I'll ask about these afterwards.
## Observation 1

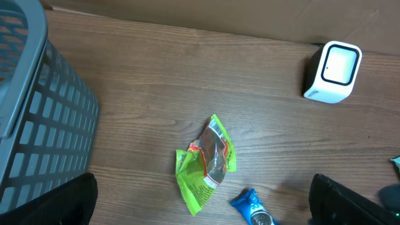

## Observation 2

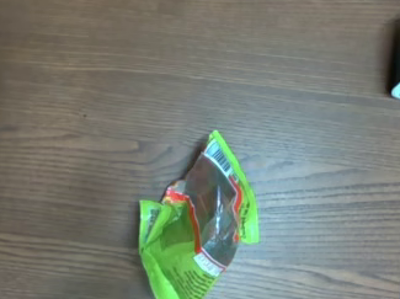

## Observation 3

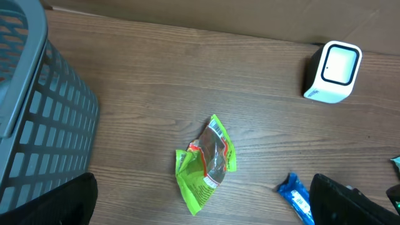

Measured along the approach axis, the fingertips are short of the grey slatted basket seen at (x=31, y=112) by 0.146 m.
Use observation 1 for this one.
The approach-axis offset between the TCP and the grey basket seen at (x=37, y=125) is 0.151 m.
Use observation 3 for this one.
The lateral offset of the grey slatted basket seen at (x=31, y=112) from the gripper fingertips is 0.204 m left.
